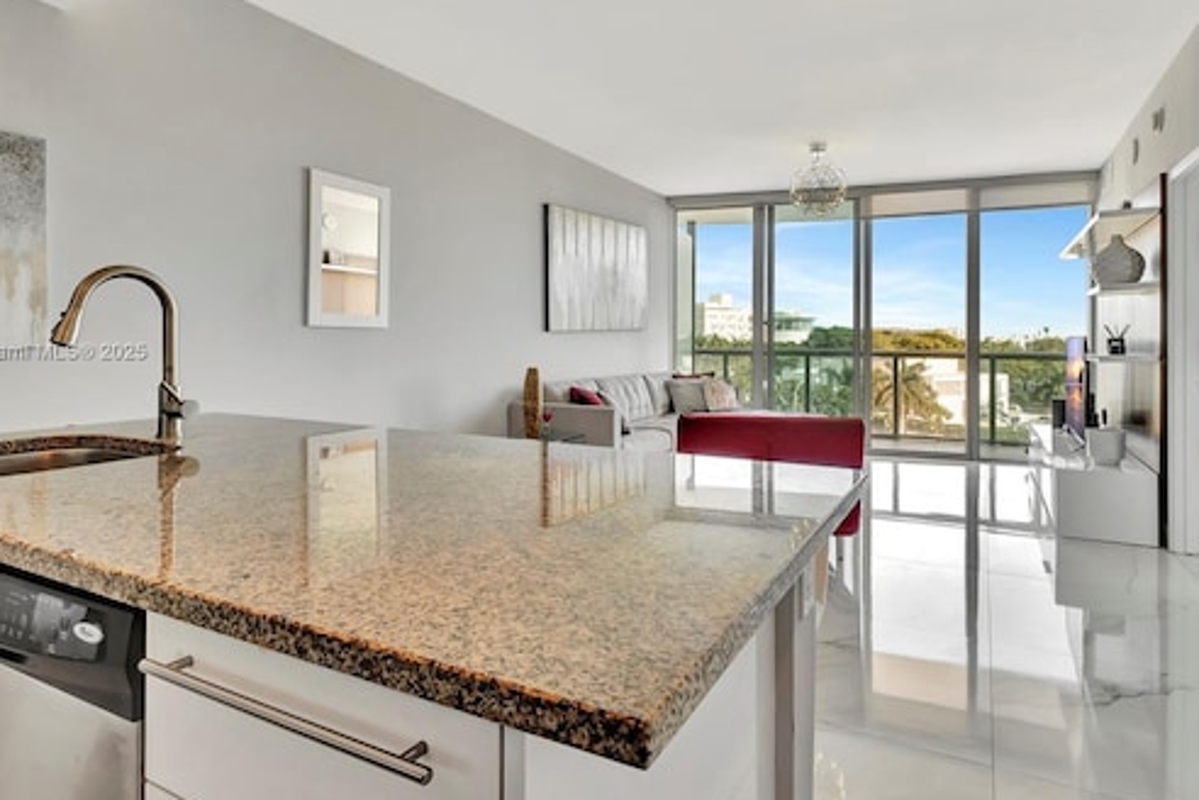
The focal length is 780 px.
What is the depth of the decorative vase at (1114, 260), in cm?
446.5
